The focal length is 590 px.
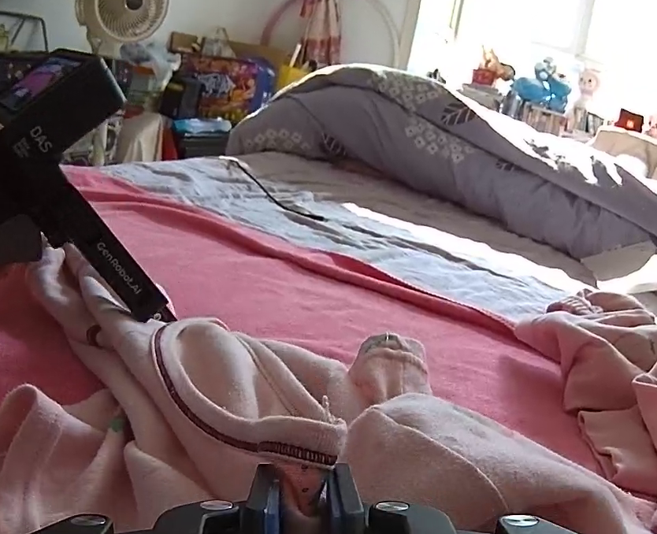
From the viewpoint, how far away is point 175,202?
0.671 meters

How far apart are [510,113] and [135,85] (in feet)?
6.528

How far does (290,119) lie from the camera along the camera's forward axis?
1249 millimetres

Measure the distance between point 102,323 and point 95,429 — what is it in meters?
0.095

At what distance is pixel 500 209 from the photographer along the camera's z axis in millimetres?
1063

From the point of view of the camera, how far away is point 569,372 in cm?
42.9

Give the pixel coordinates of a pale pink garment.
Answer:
(215, 413)

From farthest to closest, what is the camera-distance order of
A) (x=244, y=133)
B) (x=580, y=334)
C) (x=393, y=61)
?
(x=393, y=61) → (x=244, y=133) → (x=580, y=334)

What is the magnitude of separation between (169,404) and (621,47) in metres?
3.332

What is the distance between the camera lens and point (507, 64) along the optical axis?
3.067m

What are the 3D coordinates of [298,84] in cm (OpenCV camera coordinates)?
(-6.4, -41.8, 130.5)

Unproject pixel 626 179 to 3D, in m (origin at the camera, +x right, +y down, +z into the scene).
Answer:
(0.557, -0.178, 1.003)

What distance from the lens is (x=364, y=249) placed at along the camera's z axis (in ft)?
2.325

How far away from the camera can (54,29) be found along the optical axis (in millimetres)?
1761

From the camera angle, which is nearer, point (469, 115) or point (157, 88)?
point (469, 115)

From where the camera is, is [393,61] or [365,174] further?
[393,61]

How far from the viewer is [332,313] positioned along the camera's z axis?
0.481m

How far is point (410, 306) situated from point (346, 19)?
2.458 m
